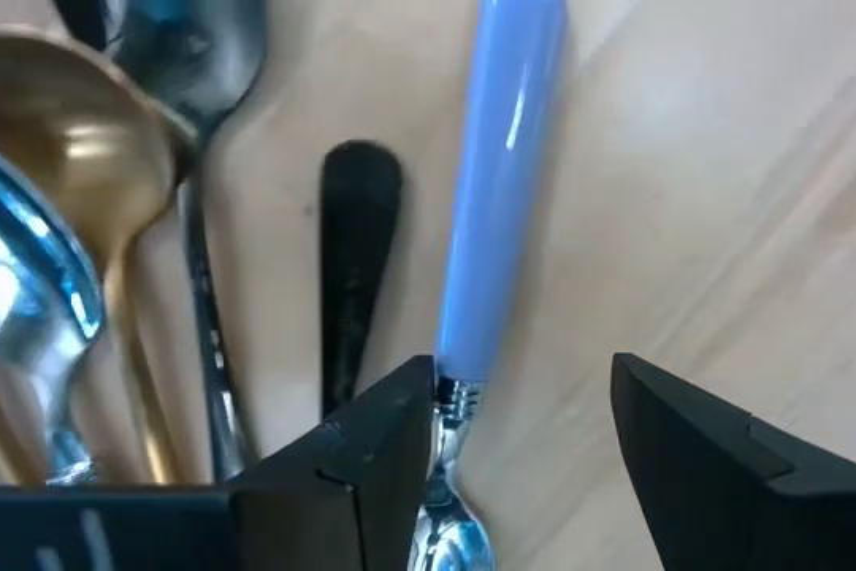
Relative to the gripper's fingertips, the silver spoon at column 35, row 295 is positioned 0.099 m left, 0.019 m up and 0.002 m back.
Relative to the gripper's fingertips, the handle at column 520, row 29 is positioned 0.002 m left, 0.069 m up and 0.012 m forward.
